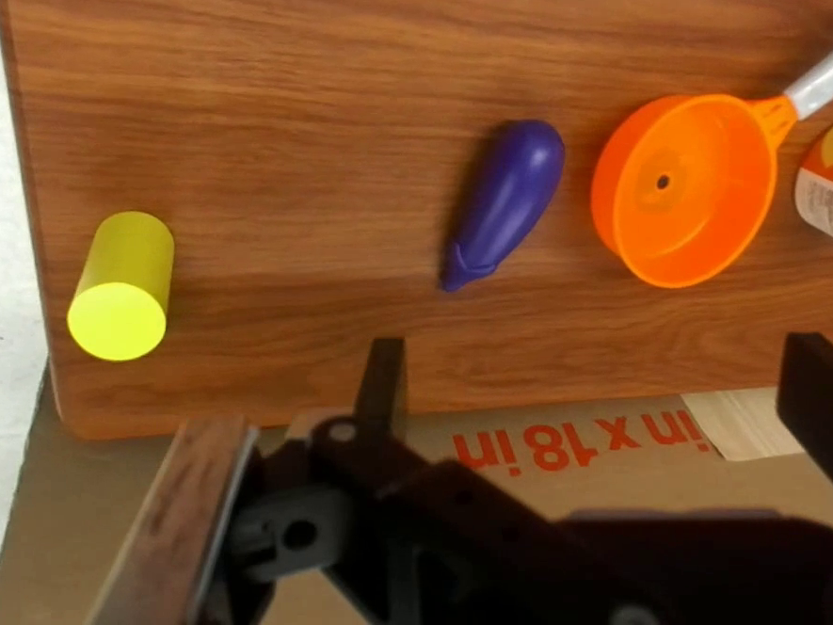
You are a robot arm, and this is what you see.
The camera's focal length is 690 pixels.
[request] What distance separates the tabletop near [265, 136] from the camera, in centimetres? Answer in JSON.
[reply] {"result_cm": 27.2}
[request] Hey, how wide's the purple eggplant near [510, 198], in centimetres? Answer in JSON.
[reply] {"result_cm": 2.9}
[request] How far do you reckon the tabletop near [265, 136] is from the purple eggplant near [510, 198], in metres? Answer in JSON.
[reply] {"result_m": 0.100}
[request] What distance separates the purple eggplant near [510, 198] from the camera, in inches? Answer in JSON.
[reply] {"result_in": 11.1}
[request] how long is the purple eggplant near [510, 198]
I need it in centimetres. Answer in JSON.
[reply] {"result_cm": 7.3}
